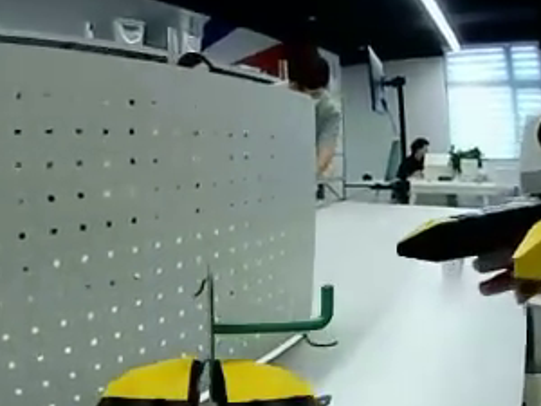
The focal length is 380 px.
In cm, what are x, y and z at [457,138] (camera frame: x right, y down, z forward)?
(291.4, -92.8, 532.4)

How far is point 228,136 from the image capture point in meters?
0.407

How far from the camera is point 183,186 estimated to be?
35.9cm

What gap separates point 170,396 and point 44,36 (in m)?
2.528

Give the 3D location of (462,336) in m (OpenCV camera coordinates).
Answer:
(0.321, 0.216, 0.540)

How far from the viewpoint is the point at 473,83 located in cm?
511.2

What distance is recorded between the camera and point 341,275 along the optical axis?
89.5cm

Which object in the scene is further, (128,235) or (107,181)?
(128,235)

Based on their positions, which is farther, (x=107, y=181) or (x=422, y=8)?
(x=422, y=8)

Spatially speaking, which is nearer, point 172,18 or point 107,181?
point 107,181

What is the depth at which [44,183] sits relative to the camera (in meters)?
0.245

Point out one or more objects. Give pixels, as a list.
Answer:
- hook (275, 327)

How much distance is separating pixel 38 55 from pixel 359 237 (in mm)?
1185

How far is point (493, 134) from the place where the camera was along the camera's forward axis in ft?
16.493

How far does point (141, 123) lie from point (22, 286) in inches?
6.71

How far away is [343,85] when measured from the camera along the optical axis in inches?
220.57

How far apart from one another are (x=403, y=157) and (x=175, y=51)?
177.5 cm

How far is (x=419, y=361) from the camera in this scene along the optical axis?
48.5 centimetres
